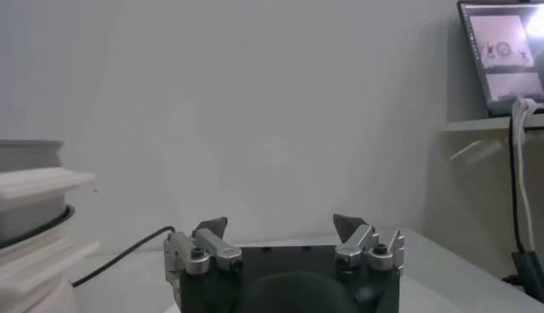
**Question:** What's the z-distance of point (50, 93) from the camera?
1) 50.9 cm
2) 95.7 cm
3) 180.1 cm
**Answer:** 1

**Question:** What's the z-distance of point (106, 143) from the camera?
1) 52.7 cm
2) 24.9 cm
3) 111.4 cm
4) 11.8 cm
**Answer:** 1

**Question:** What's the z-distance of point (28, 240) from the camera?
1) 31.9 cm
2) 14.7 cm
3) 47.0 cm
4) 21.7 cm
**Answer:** 4

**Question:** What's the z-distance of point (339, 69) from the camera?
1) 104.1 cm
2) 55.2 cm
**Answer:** 2

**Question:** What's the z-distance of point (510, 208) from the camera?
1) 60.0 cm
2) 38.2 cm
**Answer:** 1

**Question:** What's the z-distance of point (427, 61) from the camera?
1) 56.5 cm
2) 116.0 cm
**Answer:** 1

